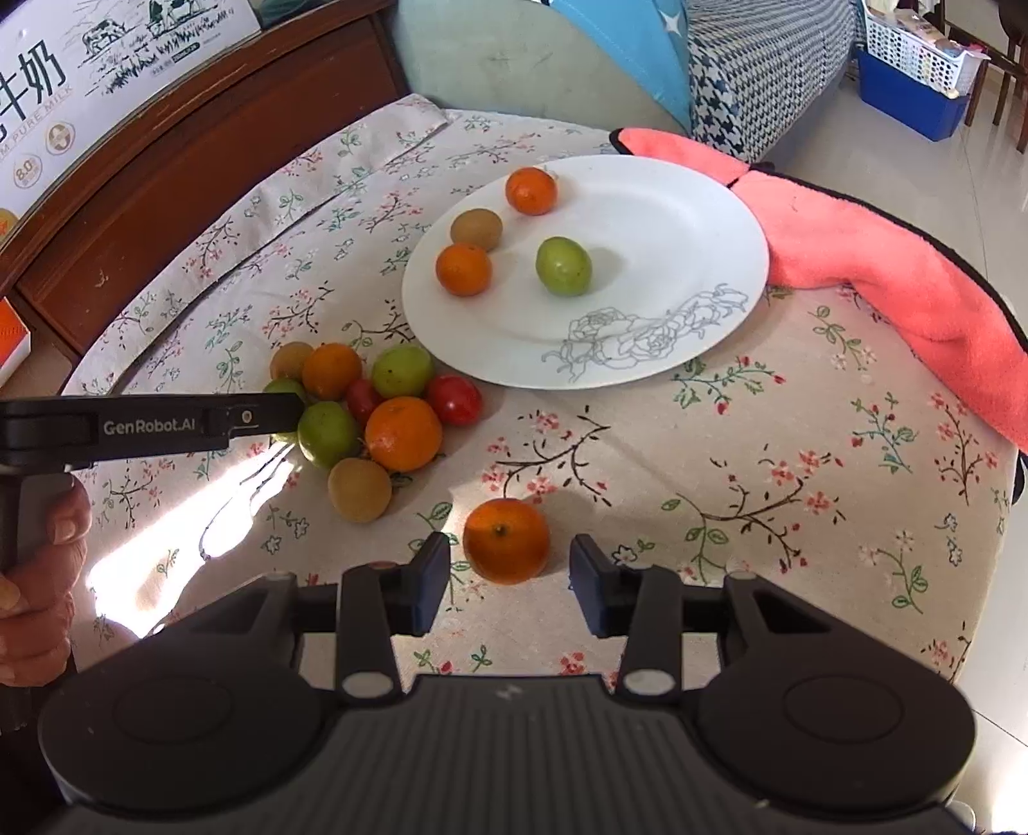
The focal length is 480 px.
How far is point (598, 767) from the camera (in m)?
0.042
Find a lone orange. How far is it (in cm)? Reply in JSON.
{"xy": [506, 541], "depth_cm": 14.5}
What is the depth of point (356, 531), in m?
0.203
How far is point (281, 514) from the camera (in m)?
0.216
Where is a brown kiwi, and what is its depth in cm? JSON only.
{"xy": [476, 230], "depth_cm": 25.9}
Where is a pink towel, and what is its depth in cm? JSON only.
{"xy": [887, 257], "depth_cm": 17.1}
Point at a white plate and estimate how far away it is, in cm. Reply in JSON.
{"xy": [675, 212], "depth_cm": 25.5}
